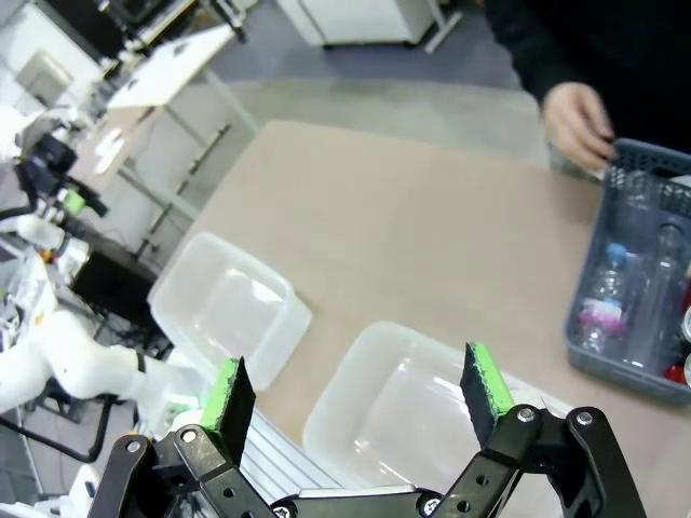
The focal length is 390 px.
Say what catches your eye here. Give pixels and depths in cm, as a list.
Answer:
- pink-labelled bottle [603, 308]: 45.1 cm
- table [411, 216]: 68.5 cm

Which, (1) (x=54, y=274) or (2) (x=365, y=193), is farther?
(1) (x=54, y=274)

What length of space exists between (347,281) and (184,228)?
7.912 ft

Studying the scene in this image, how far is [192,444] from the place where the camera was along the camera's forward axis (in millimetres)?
91

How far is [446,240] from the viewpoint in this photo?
2.070 feet

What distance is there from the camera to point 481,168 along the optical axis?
0.660 meters

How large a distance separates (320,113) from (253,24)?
2.783 m

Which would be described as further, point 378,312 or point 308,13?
point 308,13

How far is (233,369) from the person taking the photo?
12.7cm

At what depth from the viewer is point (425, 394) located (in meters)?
0.534

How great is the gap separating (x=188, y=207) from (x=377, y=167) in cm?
154.9

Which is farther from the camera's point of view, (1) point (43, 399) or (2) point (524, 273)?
(1) point (43, 399)

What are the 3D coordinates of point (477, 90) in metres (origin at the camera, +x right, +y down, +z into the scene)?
(0.753, -1.015, 2.000)

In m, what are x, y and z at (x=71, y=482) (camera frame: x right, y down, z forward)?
(-2.007, 1.577, 2.038)

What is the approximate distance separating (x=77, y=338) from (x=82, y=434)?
226.5 centimetres

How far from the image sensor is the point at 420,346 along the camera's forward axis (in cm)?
54.4

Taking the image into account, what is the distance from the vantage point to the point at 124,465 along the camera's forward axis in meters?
0.079

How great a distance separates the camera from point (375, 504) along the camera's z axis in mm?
74
